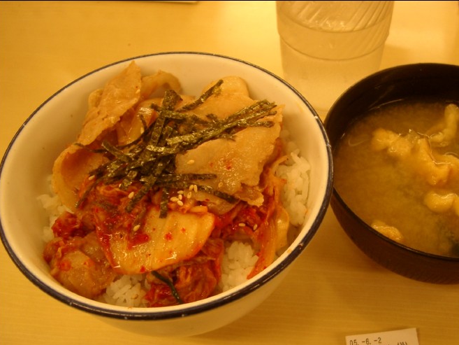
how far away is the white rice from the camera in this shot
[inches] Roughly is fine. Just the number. 9
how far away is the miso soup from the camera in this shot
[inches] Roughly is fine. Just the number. 10
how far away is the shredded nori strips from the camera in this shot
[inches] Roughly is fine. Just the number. 9
